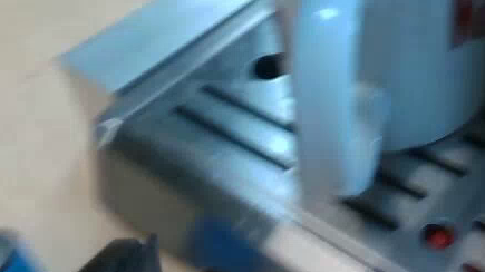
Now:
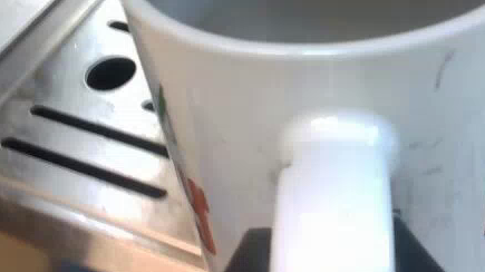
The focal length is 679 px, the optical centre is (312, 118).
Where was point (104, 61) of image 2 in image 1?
[262, 58]
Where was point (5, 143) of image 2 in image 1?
[177, 109]
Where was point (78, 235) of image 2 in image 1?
[217, 186]
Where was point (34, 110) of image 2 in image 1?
[203, 88]
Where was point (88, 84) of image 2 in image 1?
[248, 74]
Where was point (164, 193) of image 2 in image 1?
[291, 164]
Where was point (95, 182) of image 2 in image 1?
[238, 148]
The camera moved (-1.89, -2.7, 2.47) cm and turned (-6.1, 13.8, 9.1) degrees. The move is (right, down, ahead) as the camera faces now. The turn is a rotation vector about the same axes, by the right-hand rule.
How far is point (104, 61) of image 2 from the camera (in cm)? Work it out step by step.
Match in image 1: (262, 58)
Lens distortion: small
Corrected for the turn = (262, 58) rotated by (6.1, -13.8, -9.1) degrees = (74, 2)
Parallax in y = 2 − 61 = -59 px
Pixels from centre = 2 − 118 = -116 px
Depth = (focal length × move down − pixels from centre × move ahead) ÷ parallax = (679 × (-2.7) − (-116) × 2.47) ÷ (-59) = (-1833.3 − (-286.52)) ÷ (-59) = -1546.78 ÷ (-59) = 26.2 cm
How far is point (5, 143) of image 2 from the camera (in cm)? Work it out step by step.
Match in image 1: (177, 109)
Lens distortion: small
Corrected for the turn = (177, 109) rotated by (6.1, -13.8, -9.1) degrees = (-12, 70)
Parallax in y = 70 − 143 = -73 px
Pixels from centre = 70 − 118 = -48 px
Depth = (focal length × move down − pixels from centre × move ahead) ÷ parallax = (679 × (-2.7) − (-48) × 2.47) ÷ (-73) = (-1833.3 − (-118.56)) ÷ (-73) = -1714.74 ÷ (-73) = 23.5 cm
